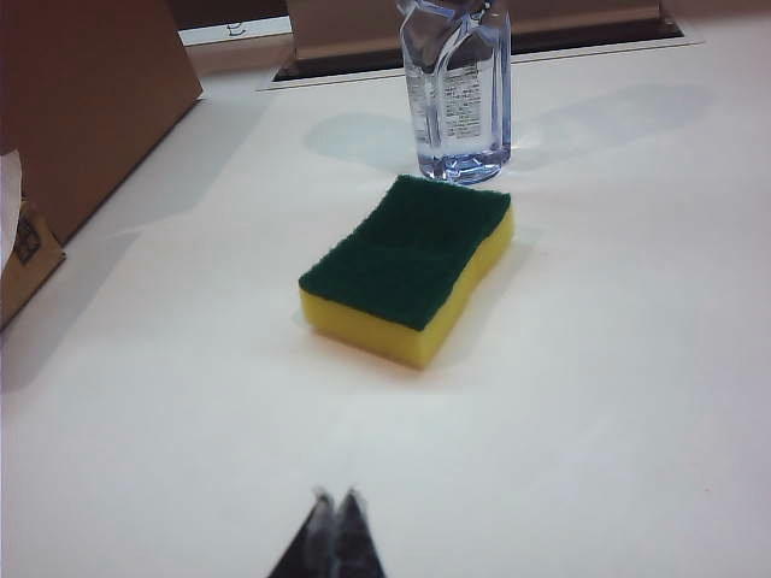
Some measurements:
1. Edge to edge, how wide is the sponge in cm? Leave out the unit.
7.0
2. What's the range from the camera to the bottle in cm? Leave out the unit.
31.1
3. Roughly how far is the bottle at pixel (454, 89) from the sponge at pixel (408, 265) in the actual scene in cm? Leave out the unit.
11.8
